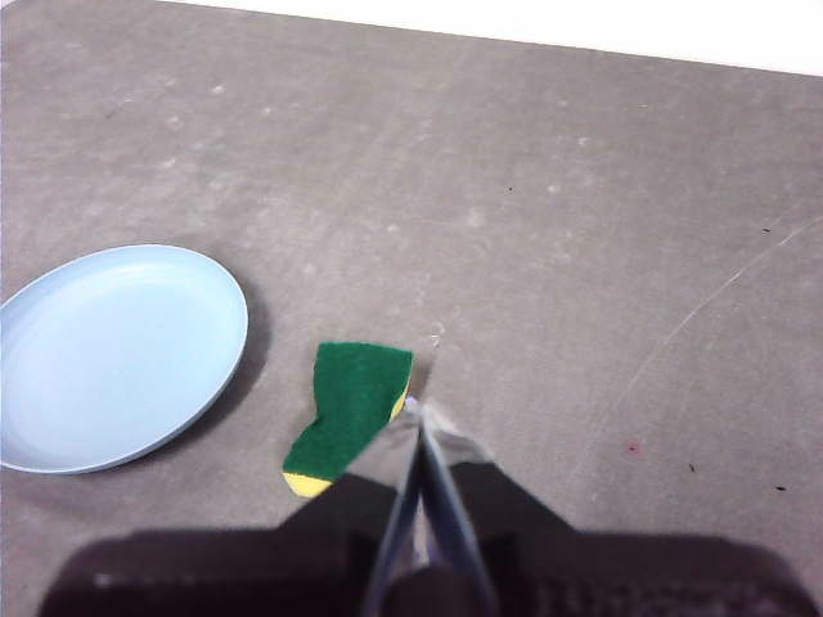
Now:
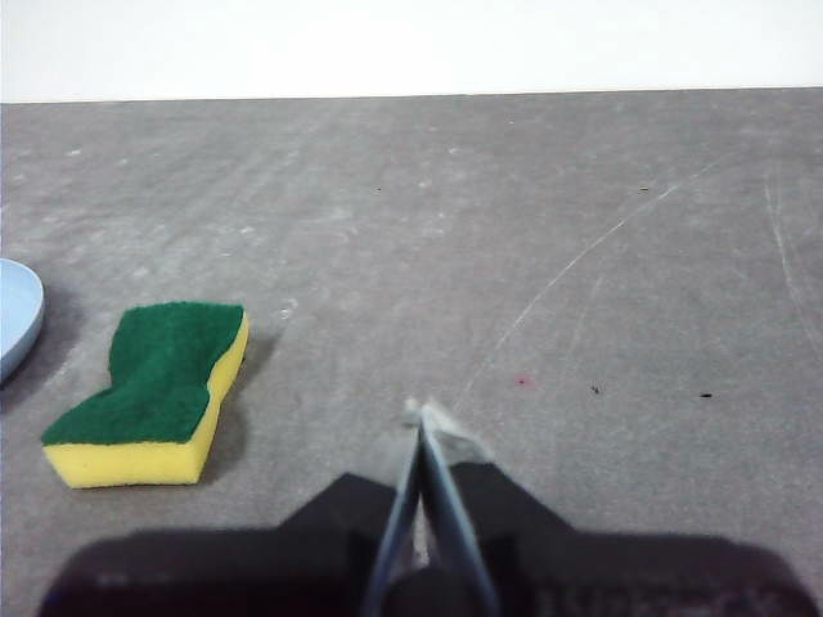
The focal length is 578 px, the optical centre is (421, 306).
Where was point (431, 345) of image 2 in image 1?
[558, 395]
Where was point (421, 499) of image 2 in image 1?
on the gripper
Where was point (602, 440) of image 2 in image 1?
[691, 517]
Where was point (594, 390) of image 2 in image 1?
[691, 467]
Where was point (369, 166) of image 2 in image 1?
[501, 154]
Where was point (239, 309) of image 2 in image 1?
[409, 355]
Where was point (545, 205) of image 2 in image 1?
[669, 236]
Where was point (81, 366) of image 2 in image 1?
[279, 371]
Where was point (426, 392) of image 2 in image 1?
[553, 446]
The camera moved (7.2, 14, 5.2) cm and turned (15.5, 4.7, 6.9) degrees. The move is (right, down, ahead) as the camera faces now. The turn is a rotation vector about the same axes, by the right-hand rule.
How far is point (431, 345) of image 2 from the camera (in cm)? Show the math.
Match in image 1: (558, 395)
Lens distortion: small
With the camera's turn undone = (558, 395) rotated by (-15.5, -4.7, -6.9) degrees = (537, 547)
Parallax in y = 547 - 345 = 202 px
Pixels from centre = 547 - 306 = 241 px
Depth = (focal length * move down - pixels from centre * move ahead) / parallax = (578 * 14 - 241 * 5.2) / 202 = (8092 - 1253.2) / 202 = 6838.8 / 202 = 33.9 cm
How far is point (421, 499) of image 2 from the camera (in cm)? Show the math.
Match in image 1: it moves with the camera, so can't triangulate
Estimated depth: about 12.3 cm
